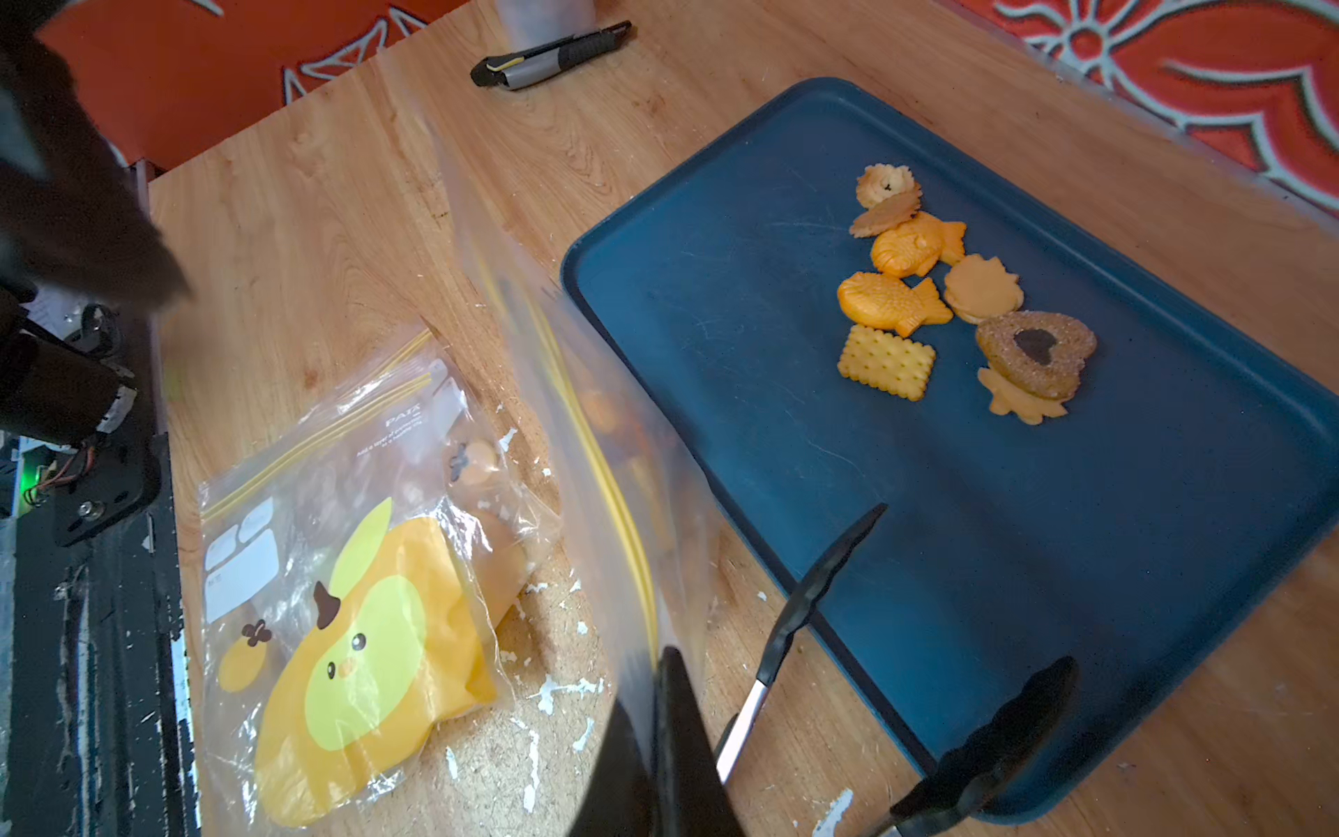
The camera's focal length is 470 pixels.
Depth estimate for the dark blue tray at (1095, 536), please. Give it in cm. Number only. 23.3
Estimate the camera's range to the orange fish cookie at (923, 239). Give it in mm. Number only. 290
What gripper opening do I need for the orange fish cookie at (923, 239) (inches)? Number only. 1.3
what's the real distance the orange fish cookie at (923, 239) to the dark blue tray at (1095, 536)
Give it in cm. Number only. 17.5
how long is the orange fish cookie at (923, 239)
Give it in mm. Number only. 64
